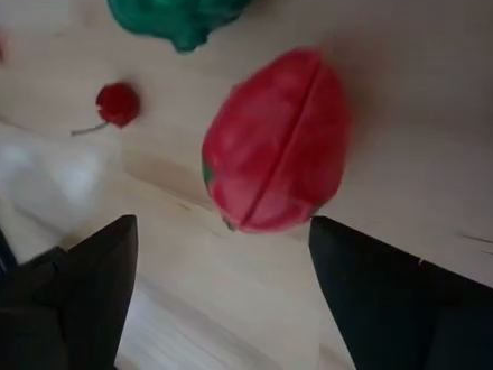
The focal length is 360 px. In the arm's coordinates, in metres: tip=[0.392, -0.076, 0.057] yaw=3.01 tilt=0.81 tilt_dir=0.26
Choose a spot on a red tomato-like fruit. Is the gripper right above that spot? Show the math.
Red tomato-like fruit: at (277, 140)
Spot straight below the gripper: (243, 224)
Offset right in the image ≈ 0.002 m
Offset up in the image ≈ 0.025 m
Image right, in the arm's axes = (cos(yaw), sin(yaw)) = (cos(3.01), sin(3.01)) = (-0.991, 0.131)
Image up, in the arm's axes = (-sin(yaw), cos(yaw)) = (-0.131, -0.991)
Move = offset right · image right + offset up · image up = 0.002 · (-0.991, 0.131) + 0.025 · (-0.131, -0.991) = (-0.005, -0.025) m
Target = tip + move = (0.392, -0.076) + (-0.005, -0.025) = (0.387, -0.101) m
Distance to move = √((-0.005)² + (-0.025)²) = 0.025 m
Lined up (within 0.02 m)? 0.025 ≥ 0.02, so no
